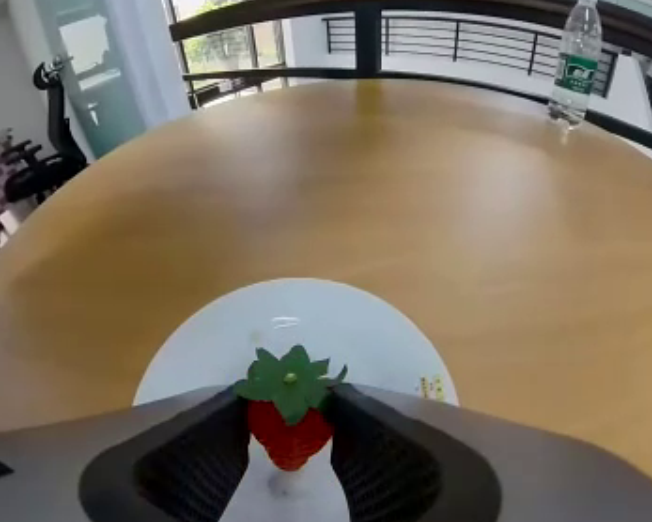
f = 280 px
Is pixel x=384, y=335 further back in the scene than pixel x=346, y=214?
No
Tell me the distance from the viewpoint to pixel x=239, y=357.
0.141 meters
Could you tell me how far apart pixel x=248, y=38 and pixel x=346, y=214 really are?
5.839 meters
